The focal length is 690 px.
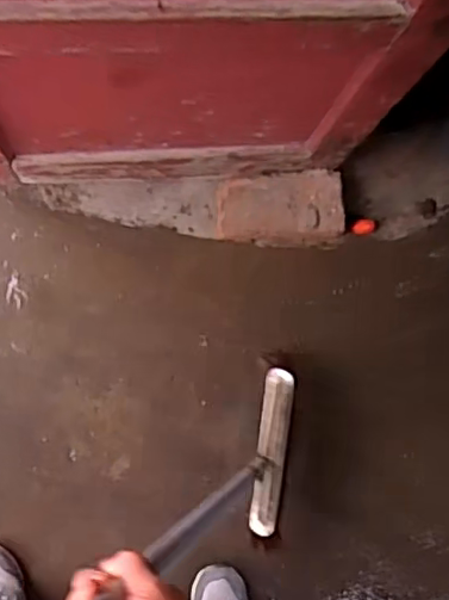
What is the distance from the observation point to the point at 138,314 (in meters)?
1.275

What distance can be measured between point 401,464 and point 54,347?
27.64 inches

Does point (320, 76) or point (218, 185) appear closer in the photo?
point (320, 76)

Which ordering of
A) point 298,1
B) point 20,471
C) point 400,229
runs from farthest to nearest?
point 400,229
point 20,471
point 298,1

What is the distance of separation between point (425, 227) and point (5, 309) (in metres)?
0.816

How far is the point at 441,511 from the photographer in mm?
1318

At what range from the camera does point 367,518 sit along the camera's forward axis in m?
1.310

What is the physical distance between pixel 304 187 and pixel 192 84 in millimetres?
406

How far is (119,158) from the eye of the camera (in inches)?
46.61

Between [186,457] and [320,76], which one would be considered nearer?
[320,76]

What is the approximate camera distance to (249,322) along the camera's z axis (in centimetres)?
128.6

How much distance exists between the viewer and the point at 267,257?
130.4 centimetres

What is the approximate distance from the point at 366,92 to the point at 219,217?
1.302ft

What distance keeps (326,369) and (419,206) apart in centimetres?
36.3

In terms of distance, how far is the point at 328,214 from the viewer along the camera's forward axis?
1295 mm

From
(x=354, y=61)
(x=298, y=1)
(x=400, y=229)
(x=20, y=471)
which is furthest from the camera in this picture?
(x=400, y=229)

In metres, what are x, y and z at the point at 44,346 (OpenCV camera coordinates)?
(-0.328, 0.086, 1.244)

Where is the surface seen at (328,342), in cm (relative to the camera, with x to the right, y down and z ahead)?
(19.8, 8.4, 131.7)

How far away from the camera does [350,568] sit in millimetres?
1300

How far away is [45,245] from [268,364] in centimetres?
46.4

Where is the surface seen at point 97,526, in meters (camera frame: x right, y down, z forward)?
(-0.234, 0.415, 1.222)

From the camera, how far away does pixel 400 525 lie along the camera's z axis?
1.315 metres

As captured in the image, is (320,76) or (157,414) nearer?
(320,76)
